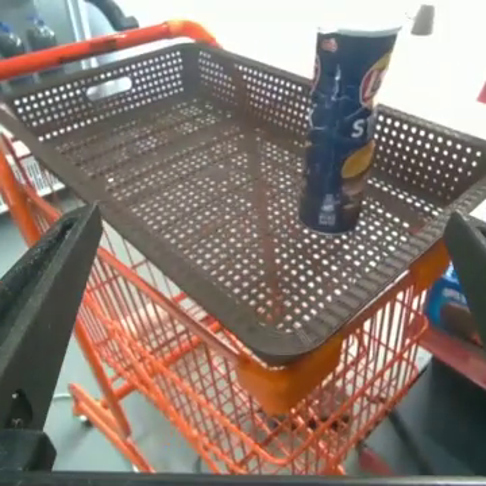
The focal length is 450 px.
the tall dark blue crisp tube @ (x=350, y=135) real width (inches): 2.1
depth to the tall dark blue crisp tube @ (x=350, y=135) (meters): 0.380
